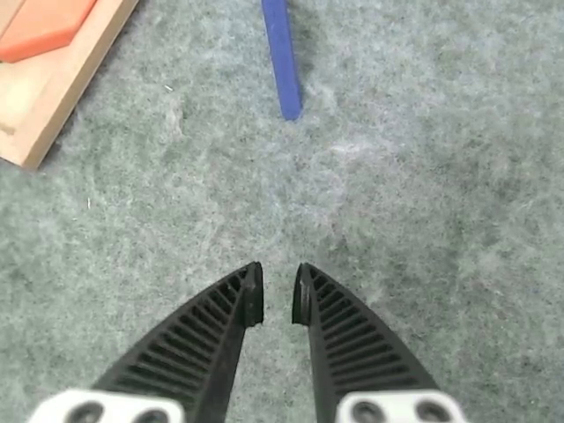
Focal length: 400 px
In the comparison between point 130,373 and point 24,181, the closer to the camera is point 130,373.
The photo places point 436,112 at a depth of 17.7 cm.
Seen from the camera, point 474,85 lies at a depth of 18.1 cm.
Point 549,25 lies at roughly 18.9 cm from the camera.
